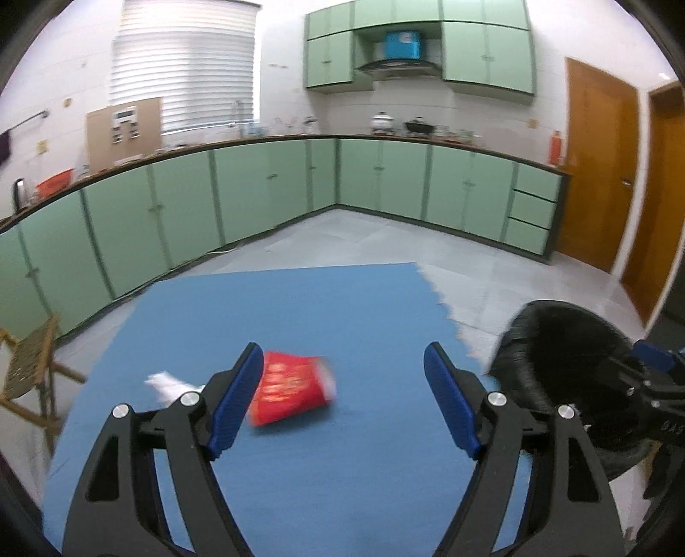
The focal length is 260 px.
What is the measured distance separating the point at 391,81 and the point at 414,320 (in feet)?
9.470

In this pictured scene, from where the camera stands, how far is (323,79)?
2167 millimetres

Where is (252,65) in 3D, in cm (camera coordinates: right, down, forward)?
(-86.3, -200.4, 172.5)

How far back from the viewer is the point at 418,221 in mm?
2253

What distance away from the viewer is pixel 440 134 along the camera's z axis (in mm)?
1885

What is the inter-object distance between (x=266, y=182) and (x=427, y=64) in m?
1.704

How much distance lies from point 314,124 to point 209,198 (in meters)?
1.791

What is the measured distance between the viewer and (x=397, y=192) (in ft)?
7.373

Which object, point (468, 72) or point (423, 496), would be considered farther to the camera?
point (468, 72)

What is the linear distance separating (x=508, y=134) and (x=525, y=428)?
2.698m

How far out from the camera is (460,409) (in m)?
0.070

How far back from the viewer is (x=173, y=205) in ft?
4.218

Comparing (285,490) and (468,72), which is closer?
(285,490)

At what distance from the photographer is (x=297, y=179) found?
2078mm

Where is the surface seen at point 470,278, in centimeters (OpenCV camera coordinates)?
(77.6, -1.3, 149.5)

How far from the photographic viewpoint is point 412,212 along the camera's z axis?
2248 millimetres

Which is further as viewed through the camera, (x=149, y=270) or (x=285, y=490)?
(x=149, y=270)
